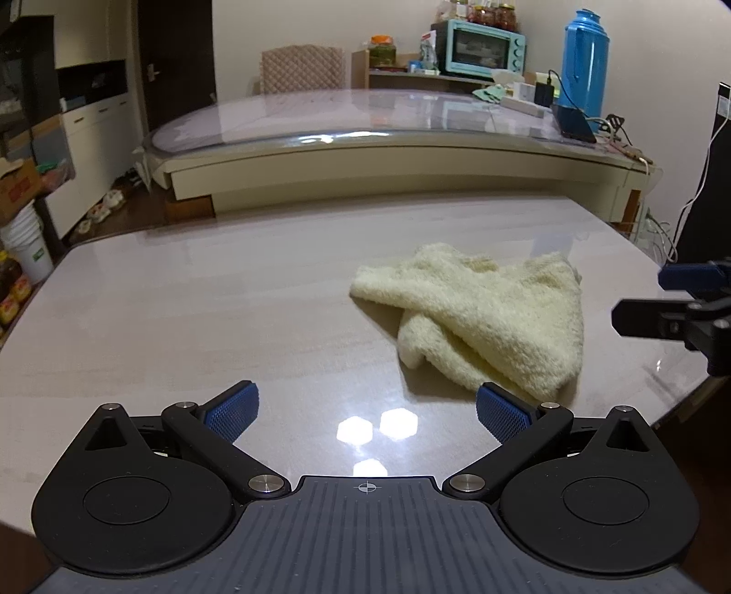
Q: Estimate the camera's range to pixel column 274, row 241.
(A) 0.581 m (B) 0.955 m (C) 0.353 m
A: C
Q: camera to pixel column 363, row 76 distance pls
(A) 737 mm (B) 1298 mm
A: B
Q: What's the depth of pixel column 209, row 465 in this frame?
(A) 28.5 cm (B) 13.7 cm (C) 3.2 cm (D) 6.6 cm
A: D
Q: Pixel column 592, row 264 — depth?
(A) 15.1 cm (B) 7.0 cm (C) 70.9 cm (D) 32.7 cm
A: D
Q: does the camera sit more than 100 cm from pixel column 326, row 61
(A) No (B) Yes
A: B
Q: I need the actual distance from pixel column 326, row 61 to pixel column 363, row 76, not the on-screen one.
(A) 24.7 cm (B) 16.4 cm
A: A
